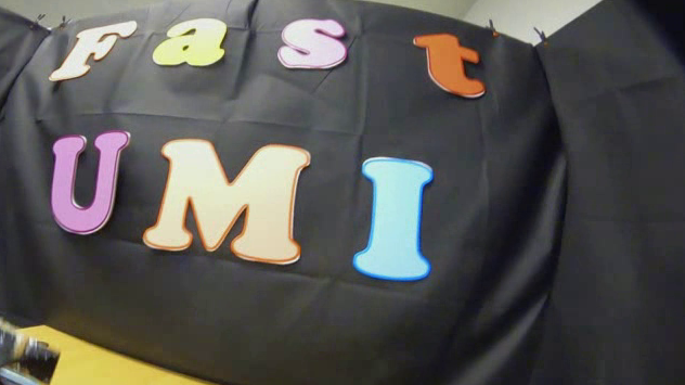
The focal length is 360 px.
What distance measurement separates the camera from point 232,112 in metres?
0.835

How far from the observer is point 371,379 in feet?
2.206

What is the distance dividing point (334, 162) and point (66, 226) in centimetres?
70.8

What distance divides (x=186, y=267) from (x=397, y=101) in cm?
69.7

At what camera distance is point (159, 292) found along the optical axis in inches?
26.65

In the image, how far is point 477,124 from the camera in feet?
2.836

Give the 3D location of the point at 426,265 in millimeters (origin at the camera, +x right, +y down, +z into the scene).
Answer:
(191, 168, 740)

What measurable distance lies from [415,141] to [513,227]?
32.7 cm

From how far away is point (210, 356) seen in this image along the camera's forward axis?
25.73 inches

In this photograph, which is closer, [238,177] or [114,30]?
[238,177]

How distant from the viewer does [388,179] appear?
2.612ft

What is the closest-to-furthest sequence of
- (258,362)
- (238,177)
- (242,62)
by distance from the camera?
(258,362) < (238,177) < (242,62)

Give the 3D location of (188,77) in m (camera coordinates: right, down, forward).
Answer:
(-0.389, -0.386, 0.856)

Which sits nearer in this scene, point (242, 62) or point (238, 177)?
point (238, 177)

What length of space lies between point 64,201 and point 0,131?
505 millimetres

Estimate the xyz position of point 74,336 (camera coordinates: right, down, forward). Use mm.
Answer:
(-708, 416, 642)

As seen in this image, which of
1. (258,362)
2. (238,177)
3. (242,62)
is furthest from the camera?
(242,62)

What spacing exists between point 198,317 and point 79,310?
0.353m

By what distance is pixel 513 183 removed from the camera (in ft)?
2.669

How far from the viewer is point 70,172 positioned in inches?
28.66

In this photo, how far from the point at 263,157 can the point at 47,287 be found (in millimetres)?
721

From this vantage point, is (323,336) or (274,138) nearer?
(323,336)

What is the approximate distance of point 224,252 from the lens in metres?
0.715
